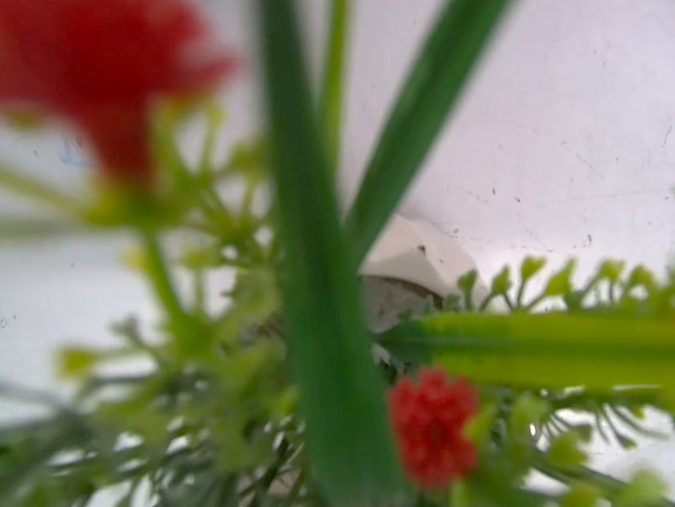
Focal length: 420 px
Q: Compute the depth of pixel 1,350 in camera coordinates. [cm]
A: 18.7 cm
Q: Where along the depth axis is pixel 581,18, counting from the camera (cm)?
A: 14.9 cm
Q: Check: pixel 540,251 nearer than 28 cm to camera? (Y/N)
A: Y
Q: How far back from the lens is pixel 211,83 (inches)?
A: 6.4 in
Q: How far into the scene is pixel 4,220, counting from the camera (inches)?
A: 7.0 in
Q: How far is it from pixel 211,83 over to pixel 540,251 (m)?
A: 0.142 m
